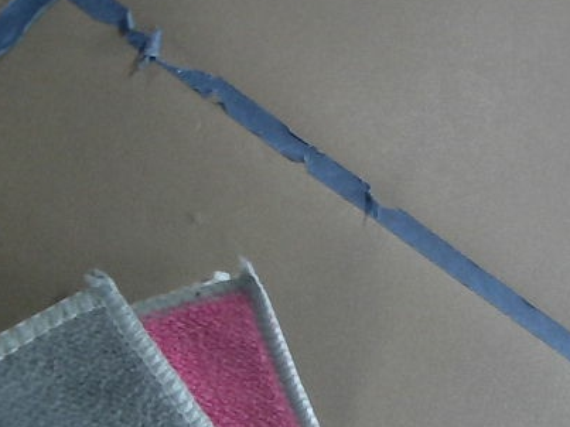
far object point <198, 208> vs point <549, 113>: point <549, 113>
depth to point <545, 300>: 25 cm
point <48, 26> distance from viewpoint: 22 cm
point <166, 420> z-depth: 19 cm
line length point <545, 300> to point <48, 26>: 20 cm
